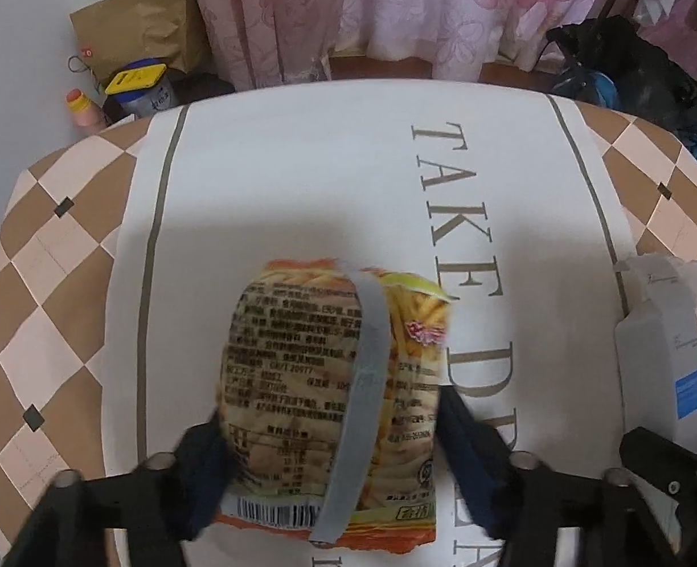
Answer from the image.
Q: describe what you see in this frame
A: A black gripper is at a printed food packet over a table with a white, brown and pink patterned cover, with curtains and some clutter behind it.
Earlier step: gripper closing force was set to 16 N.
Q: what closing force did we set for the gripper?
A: The gripper closing force was set to 16 N.
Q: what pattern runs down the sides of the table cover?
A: brown and pale pink diamond checks
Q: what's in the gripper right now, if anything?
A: a packaged food bag
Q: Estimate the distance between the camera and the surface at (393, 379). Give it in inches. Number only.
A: 3.6
